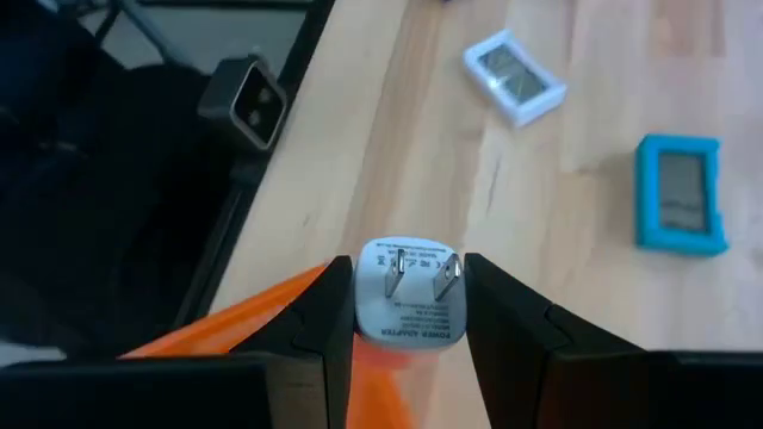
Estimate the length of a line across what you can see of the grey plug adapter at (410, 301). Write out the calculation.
Real size ≈ 2.8 cm
Opposite edges: (410, 237), (410, 348)
Size in the image = 348 - 237 = 111 px
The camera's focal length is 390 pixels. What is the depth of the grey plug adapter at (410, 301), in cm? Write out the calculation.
Distance from the camera = focal length * real size / size in the image = 390 * 2.8 / 111 = 9.8 cm
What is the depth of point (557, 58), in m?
0.259
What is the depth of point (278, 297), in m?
0.173
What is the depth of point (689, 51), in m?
0.241
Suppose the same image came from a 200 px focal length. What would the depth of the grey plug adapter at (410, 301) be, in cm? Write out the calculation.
Distance from the camera = focal length * real size / size in the image = 200 * 2.8 / 111 = 5.0 cm
